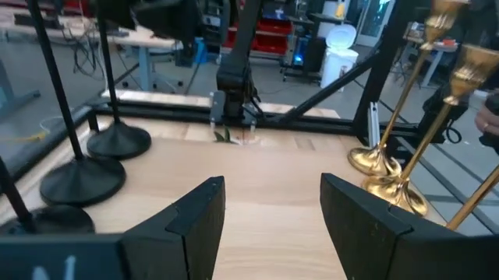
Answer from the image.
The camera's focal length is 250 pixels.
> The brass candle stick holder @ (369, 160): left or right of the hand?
right
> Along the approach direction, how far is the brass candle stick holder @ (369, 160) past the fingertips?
0.196 metres
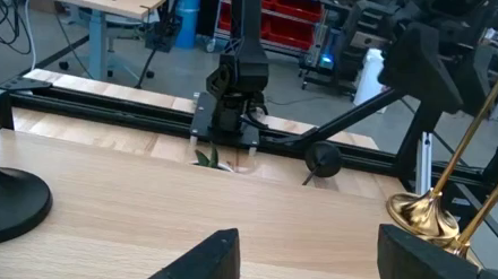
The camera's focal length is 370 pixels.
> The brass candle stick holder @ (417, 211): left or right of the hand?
right
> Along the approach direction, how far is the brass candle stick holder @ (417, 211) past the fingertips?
0.201 metres
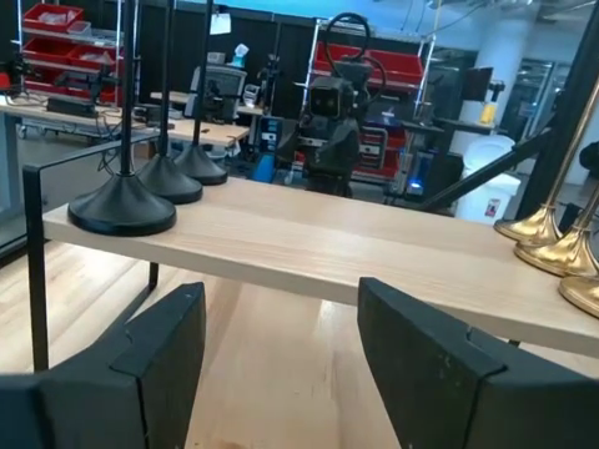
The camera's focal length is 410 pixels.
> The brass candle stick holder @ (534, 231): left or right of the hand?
right
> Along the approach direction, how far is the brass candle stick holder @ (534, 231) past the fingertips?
0.227 metres
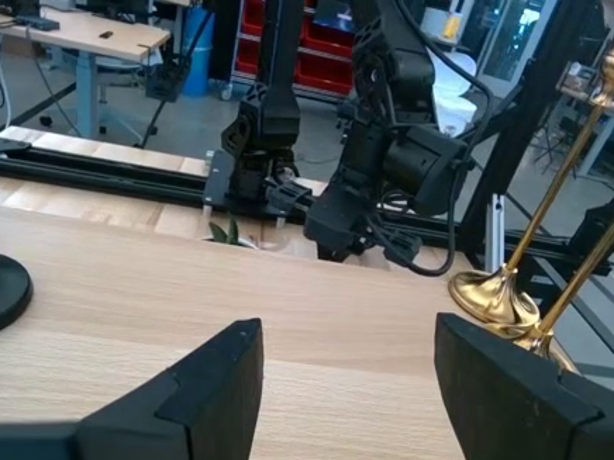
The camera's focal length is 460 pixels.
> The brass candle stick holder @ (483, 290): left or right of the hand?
right
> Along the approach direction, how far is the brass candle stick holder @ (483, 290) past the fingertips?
0.204 metres
